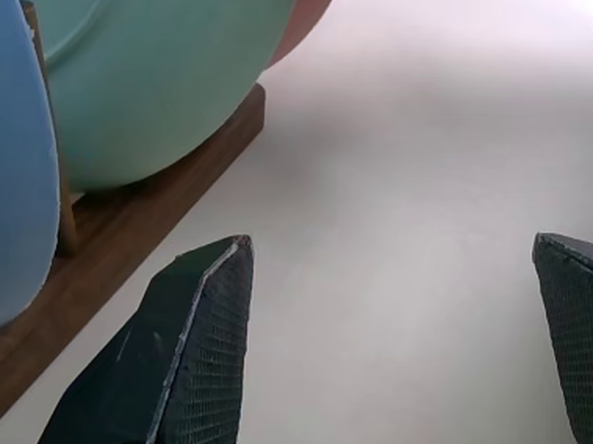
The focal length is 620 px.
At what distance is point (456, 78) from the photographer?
367mm

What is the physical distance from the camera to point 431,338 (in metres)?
0.217

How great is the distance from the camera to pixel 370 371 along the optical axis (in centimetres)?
20.5

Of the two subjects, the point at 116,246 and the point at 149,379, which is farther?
the point at 116,246

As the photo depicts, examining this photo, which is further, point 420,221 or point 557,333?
point 420,221

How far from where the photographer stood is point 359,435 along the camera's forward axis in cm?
18.6

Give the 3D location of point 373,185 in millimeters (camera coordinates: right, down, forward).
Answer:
(35, -17, 282)

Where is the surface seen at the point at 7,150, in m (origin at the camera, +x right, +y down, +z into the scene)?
(-0.044, -0.011, 0.097)

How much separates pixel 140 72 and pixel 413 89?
216 mm

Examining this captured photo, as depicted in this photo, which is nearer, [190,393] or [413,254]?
[190,393]

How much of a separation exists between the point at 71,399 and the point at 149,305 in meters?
0.014

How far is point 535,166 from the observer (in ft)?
1.000

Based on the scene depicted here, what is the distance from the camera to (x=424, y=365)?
209 millimetres

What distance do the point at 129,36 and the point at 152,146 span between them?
47 millimetres

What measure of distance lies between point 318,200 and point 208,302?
0.193 meters

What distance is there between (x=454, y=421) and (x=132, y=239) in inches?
4.96

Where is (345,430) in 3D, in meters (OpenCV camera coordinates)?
(0.015, 0.063, 0.187)

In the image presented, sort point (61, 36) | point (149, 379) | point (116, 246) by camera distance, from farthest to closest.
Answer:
point (116, 246) > point (61, 36) > point (149, 379)

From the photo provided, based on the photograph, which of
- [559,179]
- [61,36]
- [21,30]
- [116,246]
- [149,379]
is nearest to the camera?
[149,379]

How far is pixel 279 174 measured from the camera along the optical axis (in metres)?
0.282

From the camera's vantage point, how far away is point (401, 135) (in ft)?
1.037

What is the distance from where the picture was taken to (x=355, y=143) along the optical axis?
1.004 ft

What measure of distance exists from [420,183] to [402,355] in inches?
3.98
